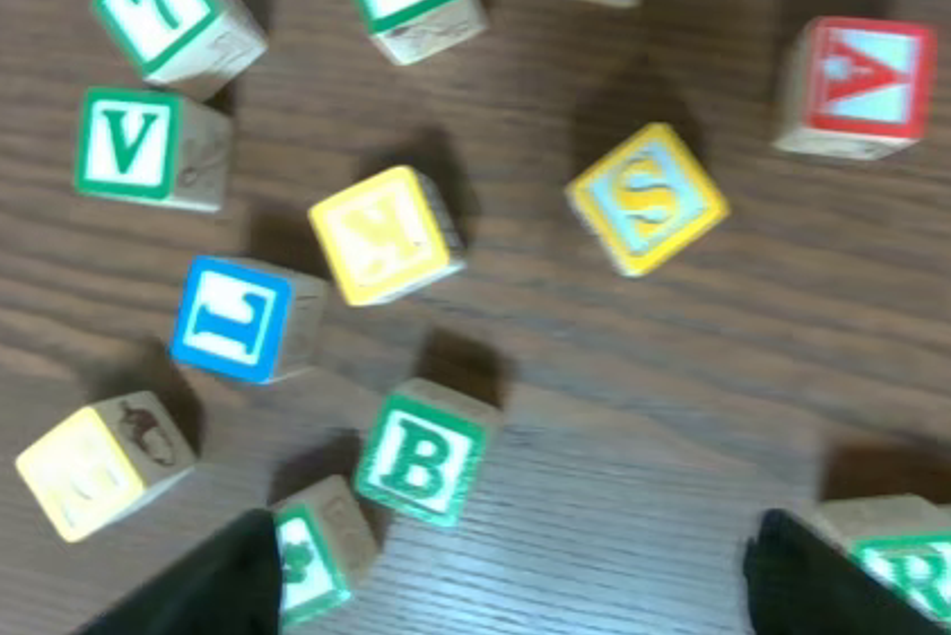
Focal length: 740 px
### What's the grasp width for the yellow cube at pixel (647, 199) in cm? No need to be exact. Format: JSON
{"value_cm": 3}

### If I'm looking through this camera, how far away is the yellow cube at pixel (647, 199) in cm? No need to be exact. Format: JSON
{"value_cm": 19}

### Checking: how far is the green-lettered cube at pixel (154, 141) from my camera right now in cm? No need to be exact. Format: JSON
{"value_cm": 21}

